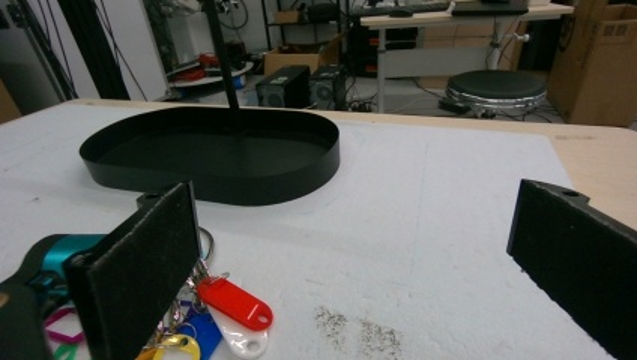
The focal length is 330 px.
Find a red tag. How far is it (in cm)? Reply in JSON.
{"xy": [221, 296], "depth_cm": 18.9}
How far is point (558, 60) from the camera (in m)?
2.16
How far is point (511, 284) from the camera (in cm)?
20.0
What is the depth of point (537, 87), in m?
1.09
